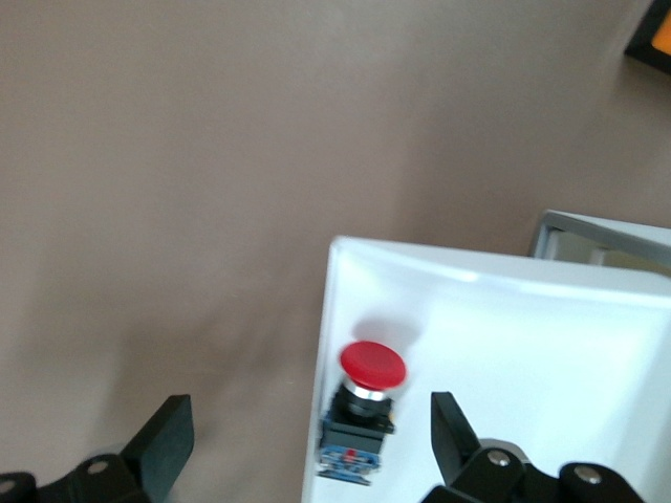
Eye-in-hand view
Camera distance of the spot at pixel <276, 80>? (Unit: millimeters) 334
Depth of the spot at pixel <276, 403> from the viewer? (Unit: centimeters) 41.8
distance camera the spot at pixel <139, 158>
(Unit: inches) 13.8
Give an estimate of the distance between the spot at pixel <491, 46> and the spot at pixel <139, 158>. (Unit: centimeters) 31.0
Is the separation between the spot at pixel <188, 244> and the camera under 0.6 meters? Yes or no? yes
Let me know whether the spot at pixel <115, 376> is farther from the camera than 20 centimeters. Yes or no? yes
